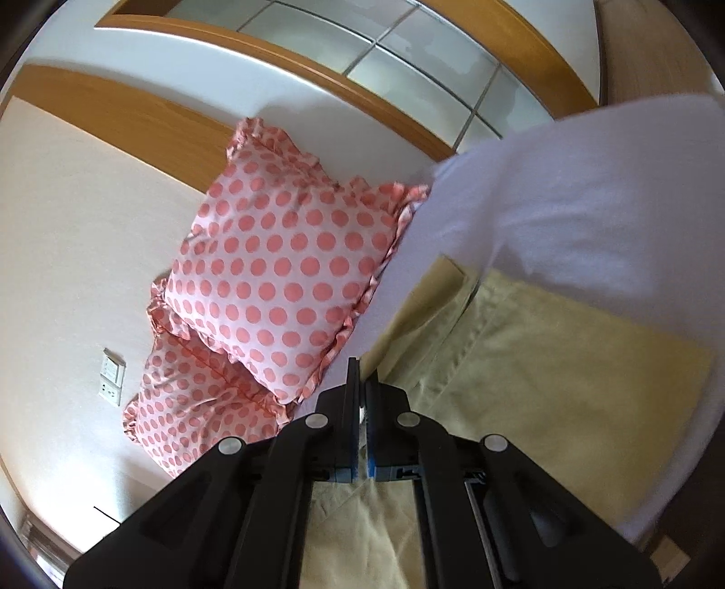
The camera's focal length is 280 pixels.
How far away from the viewer does the pants at (544, 376) sit?
A: 7.9 centimetres
B: 28.3 centimetres
C: 12.0 centimetres
D: 18.5 centimetres

C

How far away from the viewer does the spot at (472, 249) sit?
A: 49.1 centimetres
B: 24.3 centimetres

B

How far away from the viewer does the spot at (549, 152) sit?
A: 37.3 centimetres
B: 19.0 centimetres

B

